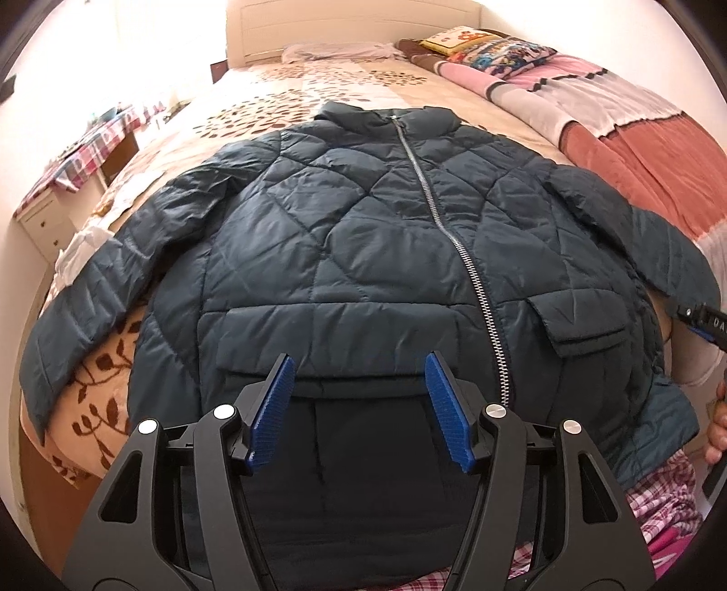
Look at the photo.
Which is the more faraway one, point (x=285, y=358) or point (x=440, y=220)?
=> Point (x=440, y=220).
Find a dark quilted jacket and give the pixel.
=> (x=346, y=255)
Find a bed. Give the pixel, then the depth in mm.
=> (x=346, y=87), 644 mm
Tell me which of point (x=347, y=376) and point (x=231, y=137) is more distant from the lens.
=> Point (x=231, y=137).
